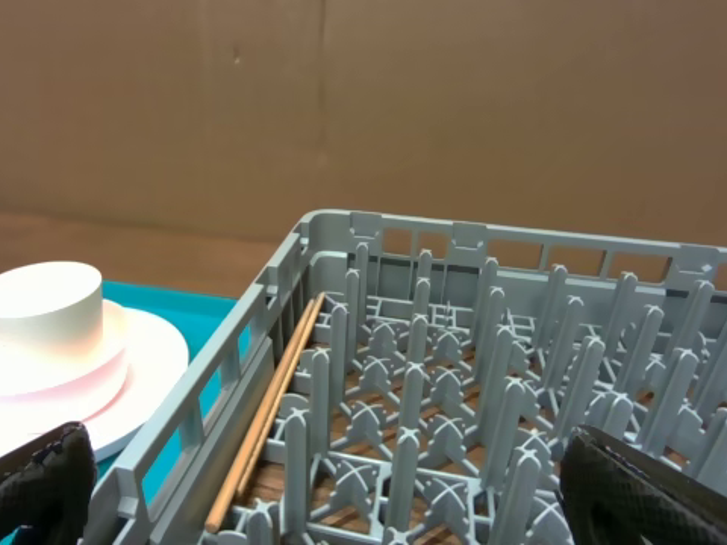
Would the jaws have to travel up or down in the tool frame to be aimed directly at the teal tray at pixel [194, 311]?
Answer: down
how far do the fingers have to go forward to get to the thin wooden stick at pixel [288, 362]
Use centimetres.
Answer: 22.5 cm
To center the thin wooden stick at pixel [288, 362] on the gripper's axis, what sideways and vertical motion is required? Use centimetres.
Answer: left: 2.9 cm; down: 13.8 cm
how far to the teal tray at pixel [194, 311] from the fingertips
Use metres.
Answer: 0.405 m
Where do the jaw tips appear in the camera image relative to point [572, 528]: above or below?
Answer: above
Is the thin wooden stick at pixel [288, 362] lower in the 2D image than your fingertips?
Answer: no
